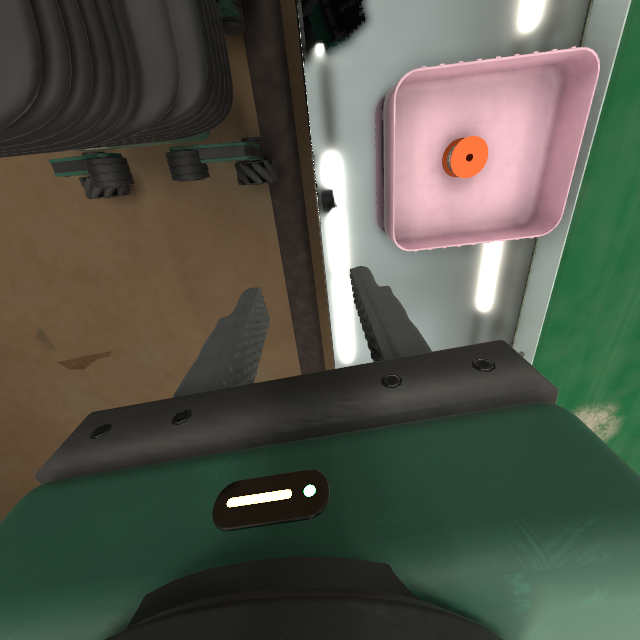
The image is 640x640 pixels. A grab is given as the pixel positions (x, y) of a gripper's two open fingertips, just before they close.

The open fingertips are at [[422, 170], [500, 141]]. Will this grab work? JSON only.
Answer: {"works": true}

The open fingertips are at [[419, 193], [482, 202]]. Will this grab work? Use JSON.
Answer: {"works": false, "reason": "misses"}

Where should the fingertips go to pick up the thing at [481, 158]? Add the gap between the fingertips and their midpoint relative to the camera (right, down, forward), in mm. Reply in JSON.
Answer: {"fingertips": [[455, 188], [466, 124]], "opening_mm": 58, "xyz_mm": [144, -166, 306]}

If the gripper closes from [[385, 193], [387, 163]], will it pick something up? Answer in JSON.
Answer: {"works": false, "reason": "too_narrow"}

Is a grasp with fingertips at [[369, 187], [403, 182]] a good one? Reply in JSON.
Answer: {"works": true}

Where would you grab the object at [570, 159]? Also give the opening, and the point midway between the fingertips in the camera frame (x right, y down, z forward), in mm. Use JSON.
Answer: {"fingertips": [[482, 101], [500, 31]], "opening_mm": 49, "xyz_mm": [152, -224, 267]}

